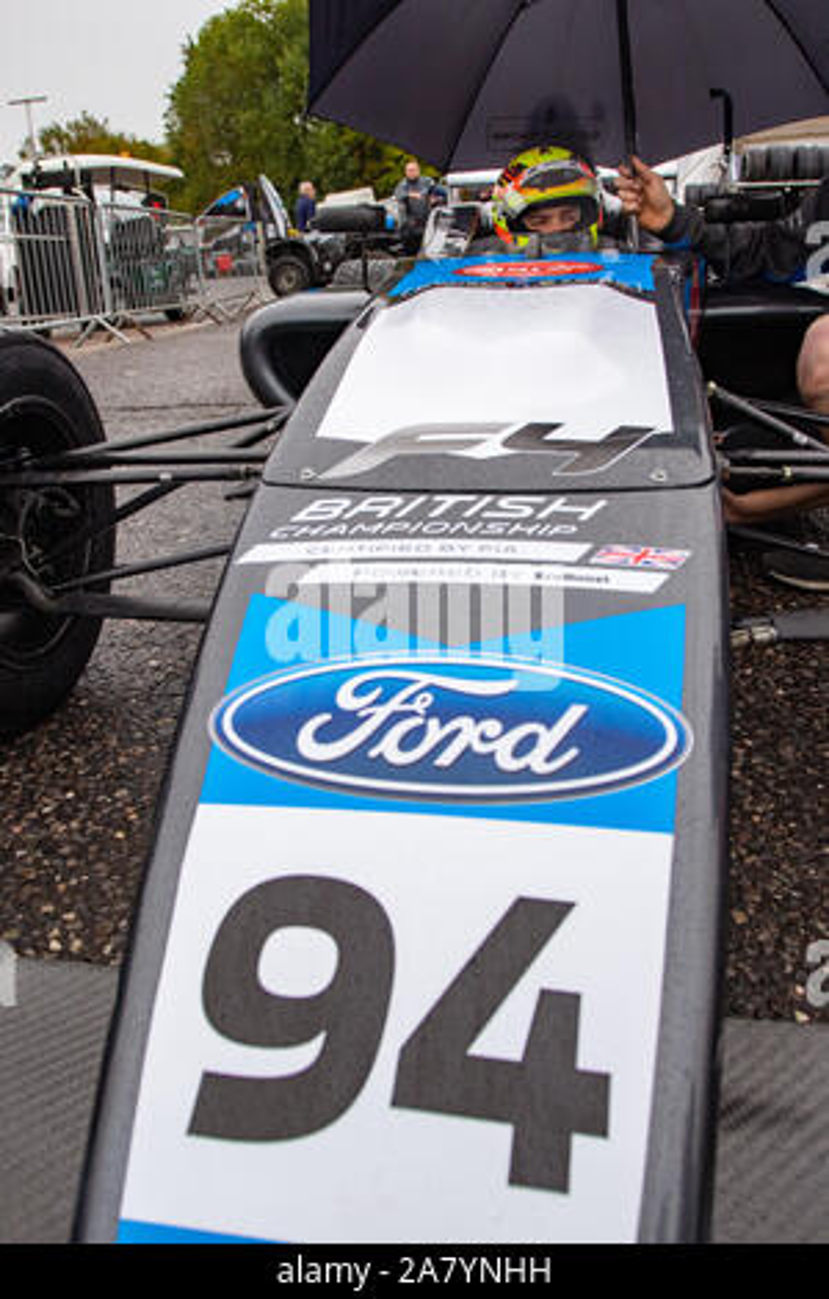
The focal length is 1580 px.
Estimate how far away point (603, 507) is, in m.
2.84
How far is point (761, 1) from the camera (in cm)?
424.6
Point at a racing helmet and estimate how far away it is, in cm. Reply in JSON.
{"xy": [548, 192], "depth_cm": 387.8}
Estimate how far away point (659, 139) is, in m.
4.80
